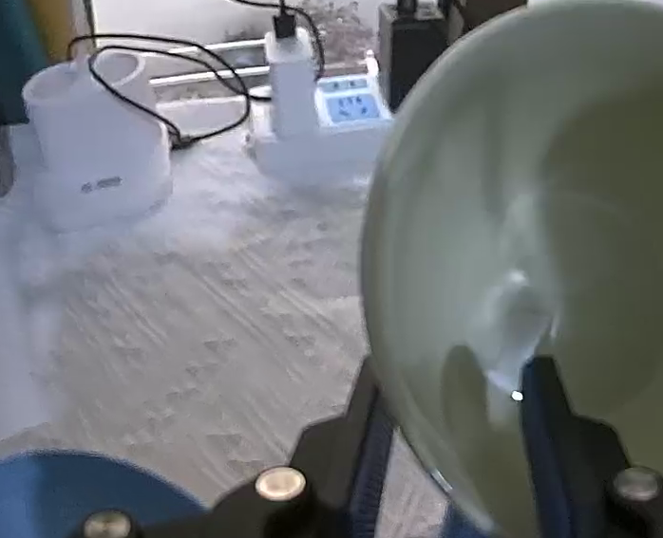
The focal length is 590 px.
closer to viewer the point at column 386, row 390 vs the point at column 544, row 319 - The point at column 386, row 390.
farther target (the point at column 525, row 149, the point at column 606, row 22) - The point at column 525, row 149.
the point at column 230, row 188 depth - 0.38m.
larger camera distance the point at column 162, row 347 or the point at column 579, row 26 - The point at column 162, row 347.
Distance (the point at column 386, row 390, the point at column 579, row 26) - 0.09m.
